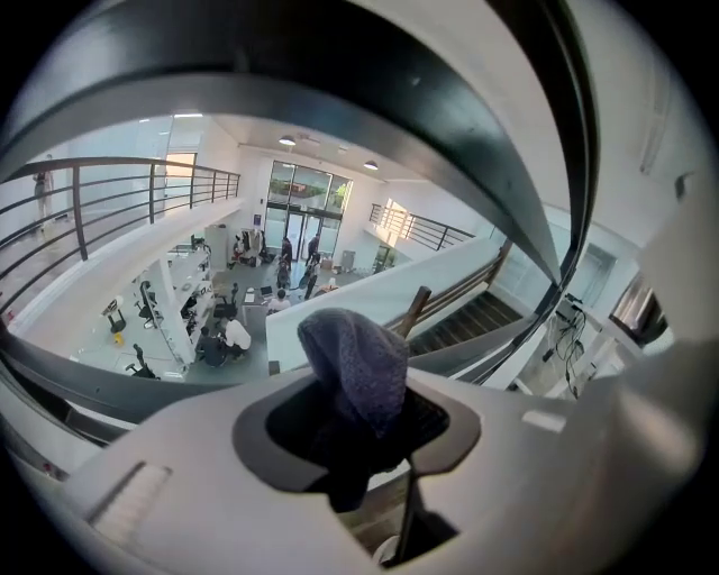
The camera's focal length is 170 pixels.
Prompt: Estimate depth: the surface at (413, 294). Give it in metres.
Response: about 2.181 metres

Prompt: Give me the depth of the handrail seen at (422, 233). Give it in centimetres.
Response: about 449.4 centimetres

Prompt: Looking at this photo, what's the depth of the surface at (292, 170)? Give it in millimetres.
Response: about 5010 millimetres

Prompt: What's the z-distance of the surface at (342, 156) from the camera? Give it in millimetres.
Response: about 5092 millimetres

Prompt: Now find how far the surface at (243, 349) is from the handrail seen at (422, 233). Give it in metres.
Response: about 5.132 metres

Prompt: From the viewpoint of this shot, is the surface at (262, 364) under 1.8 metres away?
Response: nope

